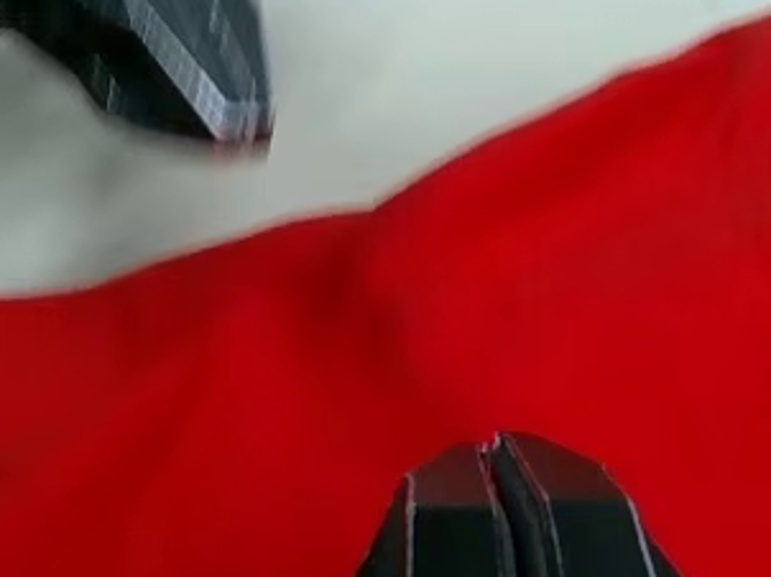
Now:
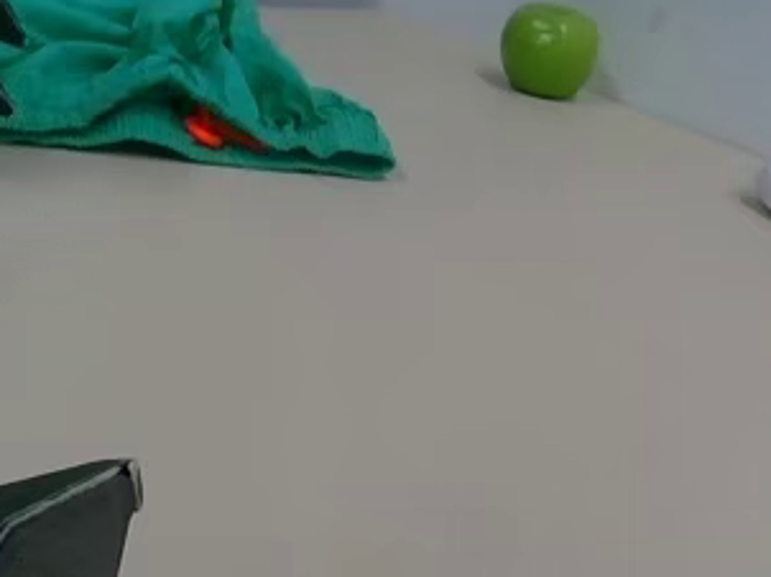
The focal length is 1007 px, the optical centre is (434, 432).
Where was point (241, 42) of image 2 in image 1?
out of view
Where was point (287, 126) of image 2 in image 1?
out of view
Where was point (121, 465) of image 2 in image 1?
on the gripper
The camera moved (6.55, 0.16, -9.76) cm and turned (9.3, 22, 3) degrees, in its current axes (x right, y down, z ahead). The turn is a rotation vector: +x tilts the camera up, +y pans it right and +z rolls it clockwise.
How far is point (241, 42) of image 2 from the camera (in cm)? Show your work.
Match in image 1: out of view, so can't triangulate
Depth ≈ 52.8 cm
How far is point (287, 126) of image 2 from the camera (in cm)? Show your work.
Match in image 1: out of view, so can't triangulate
Depth ≈ 51.8 cm
